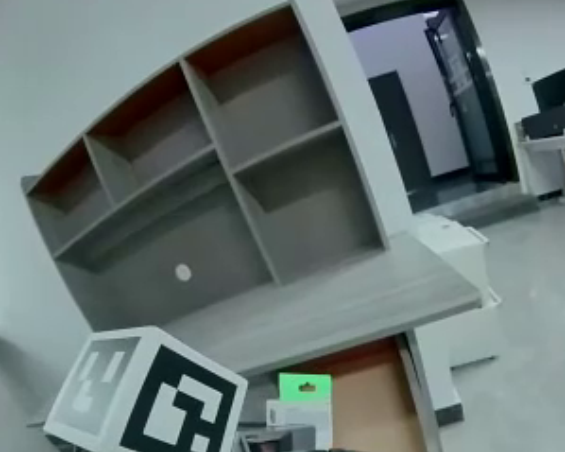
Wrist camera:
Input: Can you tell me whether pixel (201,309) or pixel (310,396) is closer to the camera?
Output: Pixel (310,396)
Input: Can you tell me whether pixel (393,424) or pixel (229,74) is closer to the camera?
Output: Pixel (393,424)
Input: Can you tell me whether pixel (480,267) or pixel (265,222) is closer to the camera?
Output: Pixel (265,222)
